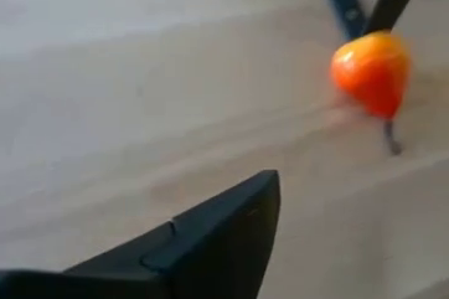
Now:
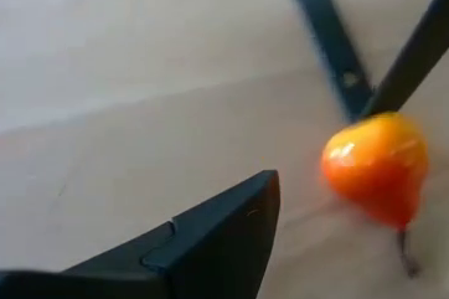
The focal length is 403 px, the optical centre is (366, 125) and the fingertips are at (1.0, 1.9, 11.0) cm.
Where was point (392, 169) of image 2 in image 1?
[381, 72]
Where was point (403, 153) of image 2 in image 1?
[389, 59]
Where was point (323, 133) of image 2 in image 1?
[331, 50]
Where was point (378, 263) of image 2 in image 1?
[370, 144]
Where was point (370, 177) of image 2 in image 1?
[365, 77]
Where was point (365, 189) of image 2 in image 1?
[361, 84]
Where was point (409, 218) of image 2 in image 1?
[395, 112]
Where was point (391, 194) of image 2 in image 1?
[380, 90]
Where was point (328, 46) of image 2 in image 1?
out of view
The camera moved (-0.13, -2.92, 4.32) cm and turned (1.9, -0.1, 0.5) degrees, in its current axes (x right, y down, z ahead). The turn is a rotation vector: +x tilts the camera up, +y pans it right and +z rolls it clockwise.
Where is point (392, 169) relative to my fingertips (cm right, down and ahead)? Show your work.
In image 1: (381, 72)
Lens distortion: small
Without the rotation = (381, 72) rotated by (-1.9, 0.1, -0.5) degrees = (381, 85)
Disparity in y = 85 − 169 = -84 px
Pixels from centre = 85 − 125 = -40 px
Depth = (focal length × move down − pixels from centre × move ahead) ÷ disparity = (403 × (-2.92) − (-40) × 4.32) ÷ (-84) = (-1176.76 − (-172.8)) ÷ (-84) = -1003.96 ÷ (-84) = 12.0 cm
Right of the camera = (x − centre x) × depth ÷ focal length = (392 − 366) × 12.0 ÷ 403 = 0.8 cm
Down from the camera = (y − centre y) × depth ÷ focal length = (169 − 125) × 12.0 ÷ 403 = 1.3 cm
From the fingertips = (right, down, depth) − fingertips = (0.8, 1.3, 12.0) − (1.0, 1.9, 11.0) = (-0.2, -0.6, 1.0) cm
Between the fingers? maybe
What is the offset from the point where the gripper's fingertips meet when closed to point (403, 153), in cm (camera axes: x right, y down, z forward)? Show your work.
In image 1: (389, 59)
Lens distortion: small
Without the rotation = (389, 59) rotated by (-1.9, 0.1, -0.5) degrees = (389, 72)
Disparity in y = 72 − 153 = -81 px
Pixels from centre = 72 − 125 = -53 px
Depth = (focal length × move down − pixels from centre × move ahead) ÷ disparity = (403 × (-2.92) − (-53) × 4.32) ÷ (-81) = (-1176.76 − (-228.96)) ÷ (-81) = -947.8 ÷ (-81) = 11.7 cm
Right of the camera = (x − centre x) × depth ÷ focal length = (403 − 366) × 11.7 ÷ 403 = 1.1 cm
Down from the camera = (y − centre y) × depth ÷ focal length = (153 − 125) × 11.7 ÷ 403 = 0.8 cm
From the fingertips = (right, down, depth) − fingertips = (1.1, 0.8, 11.7) − (1.0, 1.9, 11.0) = (0.1, -1.1, 0.7) cm
Between the fingers? maybe
